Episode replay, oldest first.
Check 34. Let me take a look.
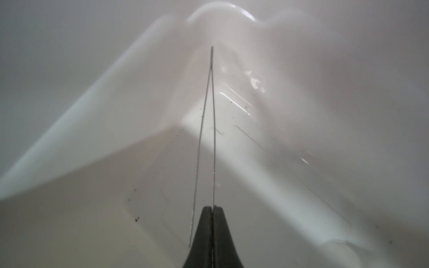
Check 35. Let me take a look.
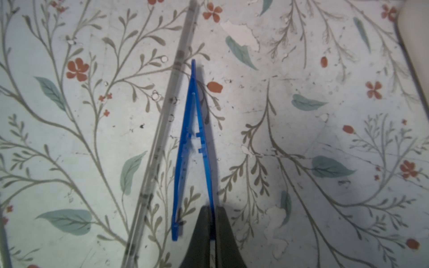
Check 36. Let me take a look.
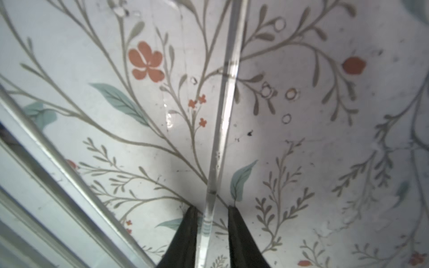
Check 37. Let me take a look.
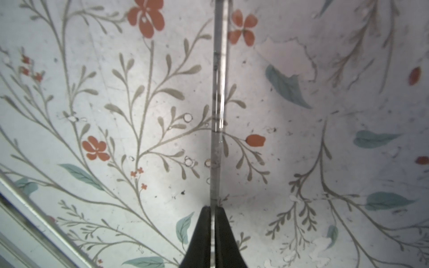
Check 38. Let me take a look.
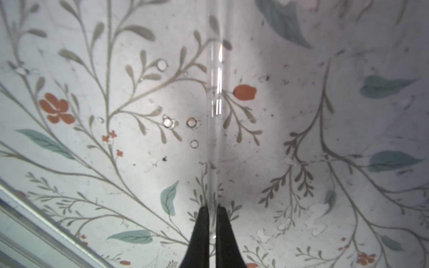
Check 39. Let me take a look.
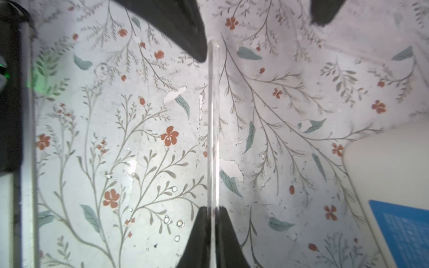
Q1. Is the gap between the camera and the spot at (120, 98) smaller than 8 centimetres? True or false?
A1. false

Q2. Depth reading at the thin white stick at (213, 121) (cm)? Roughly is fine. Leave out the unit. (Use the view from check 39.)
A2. 17

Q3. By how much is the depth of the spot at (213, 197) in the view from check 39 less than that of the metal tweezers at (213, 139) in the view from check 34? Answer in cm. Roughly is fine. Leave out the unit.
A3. 4

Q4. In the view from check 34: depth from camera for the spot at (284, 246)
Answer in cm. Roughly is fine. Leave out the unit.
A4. 17

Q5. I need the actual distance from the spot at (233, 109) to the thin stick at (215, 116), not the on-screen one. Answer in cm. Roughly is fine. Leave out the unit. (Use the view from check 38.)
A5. 1

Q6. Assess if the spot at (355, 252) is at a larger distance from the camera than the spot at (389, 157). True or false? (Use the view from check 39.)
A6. true

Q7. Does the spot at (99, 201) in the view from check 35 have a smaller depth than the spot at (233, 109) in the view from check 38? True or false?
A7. false

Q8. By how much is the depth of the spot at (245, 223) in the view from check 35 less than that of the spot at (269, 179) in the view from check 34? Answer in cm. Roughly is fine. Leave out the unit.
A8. 8

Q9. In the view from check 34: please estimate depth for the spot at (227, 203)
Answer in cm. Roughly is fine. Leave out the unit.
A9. 18

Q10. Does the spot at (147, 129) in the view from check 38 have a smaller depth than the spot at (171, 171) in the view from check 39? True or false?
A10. true

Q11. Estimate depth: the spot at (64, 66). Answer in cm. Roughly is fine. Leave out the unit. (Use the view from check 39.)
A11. 18

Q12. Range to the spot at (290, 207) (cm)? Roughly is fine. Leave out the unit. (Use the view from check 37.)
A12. 10

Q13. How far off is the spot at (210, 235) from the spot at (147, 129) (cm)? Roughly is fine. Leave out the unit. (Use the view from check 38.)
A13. 8

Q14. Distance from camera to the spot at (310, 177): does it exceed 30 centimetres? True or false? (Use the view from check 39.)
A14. false

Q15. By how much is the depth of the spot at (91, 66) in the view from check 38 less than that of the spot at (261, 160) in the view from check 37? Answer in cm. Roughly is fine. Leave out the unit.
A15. 2

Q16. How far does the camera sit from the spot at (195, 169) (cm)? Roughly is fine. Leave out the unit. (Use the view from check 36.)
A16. 9

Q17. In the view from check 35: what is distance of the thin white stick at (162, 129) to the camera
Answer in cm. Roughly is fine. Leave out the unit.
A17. 10

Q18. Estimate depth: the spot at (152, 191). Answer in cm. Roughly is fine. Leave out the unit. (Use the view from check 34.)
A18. 18

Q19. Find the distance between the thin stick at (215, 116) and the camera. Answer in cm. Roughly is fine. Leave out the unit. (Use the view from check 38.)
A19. 8

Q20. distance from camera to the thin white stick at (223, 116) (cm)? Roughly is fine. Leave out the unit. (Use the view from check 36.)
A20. 8

